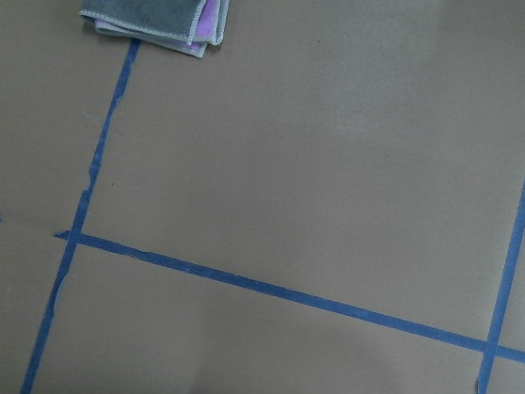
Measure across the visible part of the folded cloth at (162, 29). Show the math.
Actual size ≈ 12.4 cm
Endpoints: (95, 29), (224, 29)
Apparent size = 224 − 95 = 129 px
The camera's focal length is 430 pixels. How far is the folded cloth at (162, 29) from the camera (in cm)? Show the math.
Distance = focal length × actual size / apparent size = 430 × 12.4 / 129 = 41.3 cm
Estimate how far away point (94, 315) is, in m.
0.409
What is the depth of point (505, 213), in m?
0.407
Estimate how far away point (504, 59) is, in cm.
41.8
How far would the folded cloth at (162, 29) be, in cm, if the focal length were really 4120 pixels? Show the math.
Distance = focal length × actual size / apparent size = 4120 × 12.4 / 129 = 396.0 cm
